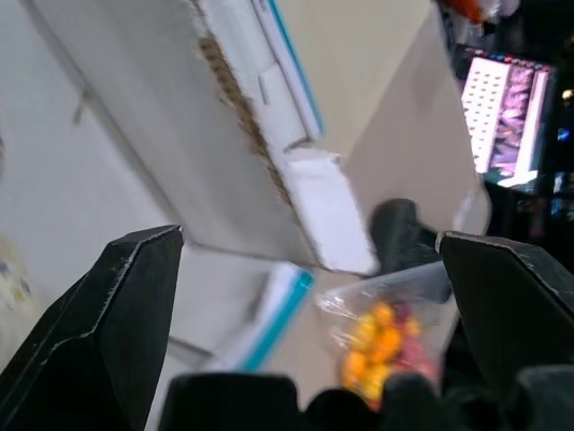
further back: point (97, 206) or point (357, 304) ... Point (357, 304)
shallower of point (256, 183) and point (569, 287) ... Point (569, 287)
more remote of point (198, 112) and point (404, 259) ... Point (404, 259)
depth to point (120, 75) ... 16.3 cm
